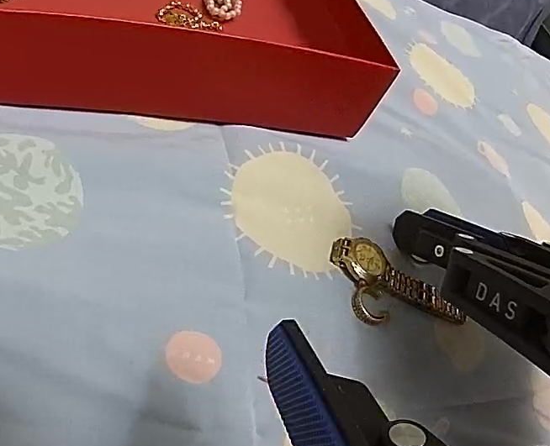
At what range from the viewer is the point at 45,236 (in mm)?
170

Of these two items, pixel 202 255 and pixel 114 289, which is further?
pixel 202 255

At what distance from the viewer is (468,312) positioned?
0.166 m

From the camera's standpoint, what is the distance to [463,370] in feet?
0.743

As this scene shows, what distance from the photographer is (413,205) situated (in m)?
0.273

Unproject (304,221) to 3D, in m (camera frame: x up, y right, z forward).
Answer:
(0.001, 0.013, 0.230)

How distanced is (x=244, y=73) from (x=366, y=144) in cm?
9.3

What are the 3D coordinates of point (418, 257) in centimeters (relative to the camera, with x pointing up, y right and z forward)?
(-1.7, 7.0, 24.7)

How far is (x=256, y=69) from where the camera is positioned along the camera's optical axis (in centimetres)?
21.5

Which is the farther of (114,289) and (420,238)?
(420,238)

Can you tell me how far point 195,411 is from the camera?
16.1cm

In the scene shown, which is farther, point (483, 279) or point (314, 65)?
point (314, 65)

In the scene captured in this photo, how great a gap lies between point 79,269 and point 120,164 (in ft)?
0.168

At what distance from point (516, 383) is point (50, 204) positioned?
0.235 meters

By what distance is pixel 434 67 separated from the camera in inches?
15.12

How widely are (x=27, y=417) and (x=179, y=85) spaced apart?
0.469 ft

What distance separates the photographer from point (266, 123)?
246 mm

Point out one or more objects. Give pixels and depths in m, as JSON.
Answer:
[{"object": "red tray", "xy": [105, 60], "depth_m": 0.187}, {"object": "gold watch", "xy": [366, 261], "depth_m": 0.229}]
